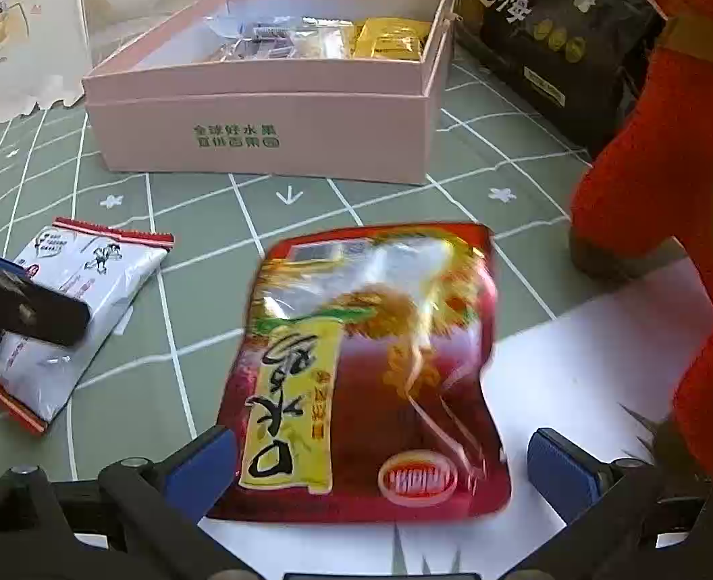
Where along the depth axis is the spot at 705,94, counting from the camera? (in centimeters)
12.6 centimeters
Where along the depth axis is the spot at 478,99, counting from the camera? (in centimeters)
31.6 centimeters
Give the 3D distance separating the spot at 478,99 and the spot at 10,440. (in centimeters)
32.9 centimeters
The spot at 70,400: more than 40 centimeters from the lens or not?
no
